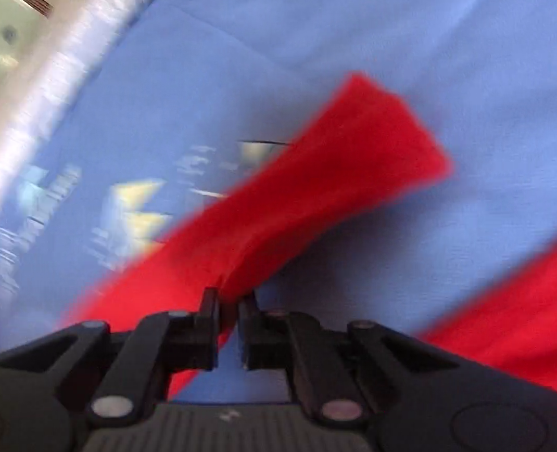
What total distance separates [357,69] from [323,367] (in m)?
0.230

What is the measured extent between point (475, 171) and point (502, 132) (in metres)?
0.027

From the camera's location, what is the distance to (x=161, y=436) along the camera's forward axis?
1.95 inches

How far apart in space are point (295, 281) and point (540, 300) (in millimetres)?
125

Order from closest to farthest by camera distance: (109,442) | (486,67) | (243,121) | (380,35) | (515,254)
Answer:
1. (109,442)
2. (515,254)
3. (486,67)
4. (380,35)
5. (243,121)

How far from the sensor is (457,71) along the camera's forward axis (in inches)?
7.94

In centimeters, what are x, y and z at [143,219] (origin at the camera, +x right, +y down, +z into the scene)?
(-12.1, -0.5, 33.7)

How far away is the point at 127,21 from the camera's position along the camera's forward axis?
645mm

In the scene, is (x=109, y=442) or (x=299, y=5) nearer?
(x=109, y=442)

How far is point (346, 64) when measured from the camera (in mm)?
261

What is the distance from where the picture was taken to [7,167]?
2.314 feet

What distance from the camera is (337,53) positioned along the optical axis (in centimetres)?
27.2

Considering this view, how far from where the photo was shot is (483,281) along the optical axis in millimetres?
152

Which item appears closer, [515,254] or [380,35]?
[515,254]

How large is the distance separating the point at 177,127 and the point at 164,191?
0.245 feet

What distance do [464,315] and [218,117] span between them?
0.856ft

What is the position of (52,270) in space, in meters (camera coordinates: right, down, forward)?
(-0.274, 0.059, 0.420)

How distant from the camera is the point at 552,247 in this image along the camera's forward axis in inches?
5.34

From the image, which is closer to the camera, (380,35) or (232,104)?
(380,35)

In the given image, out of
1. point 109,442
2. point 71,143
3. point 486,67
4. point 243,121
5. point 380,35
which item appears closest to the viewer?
point 109,442

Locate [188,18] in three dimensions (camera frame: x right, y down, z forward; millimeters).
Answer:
(-123, -296, 490)

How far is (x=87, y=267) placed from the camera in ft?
1.201

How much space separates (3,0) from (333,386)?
219.2 cm
